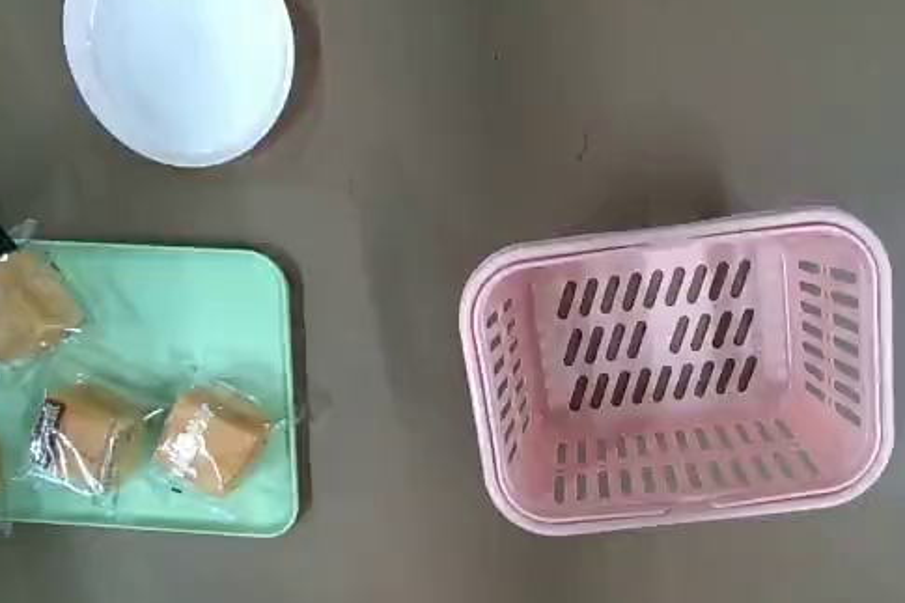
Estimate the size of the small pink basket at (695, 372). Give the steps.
Real span ≈ 27.5 cm
Opposite edges: (473, 400), (890, 348)
Apparent span = √((890 - 473)² + (400 - 348)²) = 420 px
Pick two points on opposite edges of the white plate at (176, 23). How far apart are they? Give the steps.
Real span ≈ 18.6 cm
Opposite edges: (66, 46), (293, 46)
Apparent span = 293 - 66 = 227 px
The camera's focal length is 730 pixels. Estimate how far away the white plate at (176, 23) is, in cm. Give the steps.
Distance = focal length × real span / apparent span = 730 × 18.6 / 227 = 59.8 cm
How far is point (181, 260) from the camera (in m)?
0.619
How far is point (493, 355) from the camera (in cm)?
50.4
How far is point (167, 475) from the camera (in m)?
0.669
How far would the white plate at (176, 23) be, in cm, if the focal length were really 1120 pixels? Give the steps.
Distance = focal length × real span / apparent span = 1120 × 18.6 / 227 = 91.8 cm
